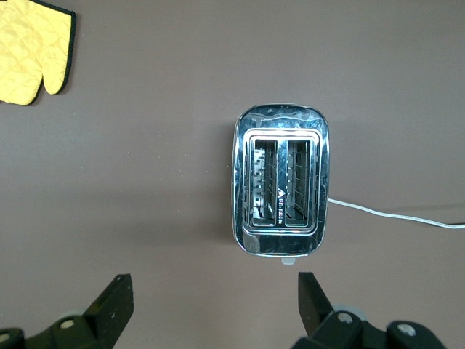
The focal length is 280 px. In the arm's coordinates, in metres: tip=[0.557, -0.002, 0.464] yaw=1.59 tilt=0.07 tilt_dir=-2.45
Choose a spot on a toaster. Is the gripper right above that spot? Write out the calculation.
Toaster: pixel (281, 190)
Where the gripper would land: (233, 200)
Error right in the picture ≈ 0.077 m
Error up in the picture ≈ 0.017 m
Picture right, in the arm's axes = (cos(yaw), sin(yaw)) = (cos(1.59), sin(1.59)) = (-0.019, 1.000)
Picture up, in the arm's axes = (-sin(yaw), cos(yaw)) = (-1.000, -0.019)
Move = error right × picture right + error up × picture up = 0.077 × (-0.019, 1.000) + 0.017 × (-1.000, -0.019) = (-0.018, 0.077) m
Goal = tip + move = (0.557, -0.002) + (-0.018, 0.077) = (0.539, 0.075) m
Length of the move = √((-0.018)² + 0.077²) = 0.079 m
Lined up (within 0.02 m)? 0.079 ≥ 0.02, so no
